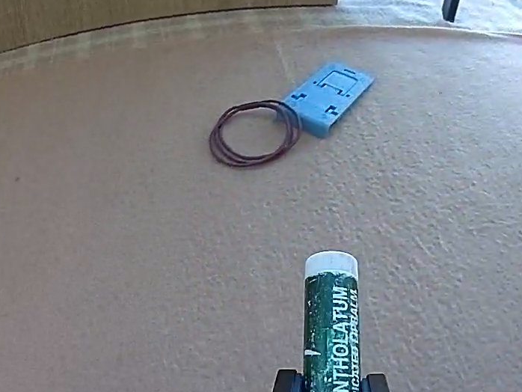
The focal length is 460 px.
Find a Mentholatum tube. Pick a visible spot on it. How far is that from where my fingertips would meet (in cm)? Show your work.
Where the fingertips would meet: pixel (329, 382), depth ≈ 13.1 cm
Mentholatum tube: pixel (329, 345), depth ≈ 11.8 cm
Forward = object depth − fingertip depth = 11.8 − 13.1 = -1.3 cm
Right of the fingertips ≈ 0.0 cm
Down from the fingertips ≈ -1.3 cm
Straight-line distance = √(forward² + right² + down²) = √((-1.3)² + 0.0² + (-1.3)²) = 1.8 cm
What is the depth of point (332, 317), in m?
0.122
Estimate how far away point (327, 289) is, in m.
0.126
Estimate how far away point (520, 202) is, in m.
0.271
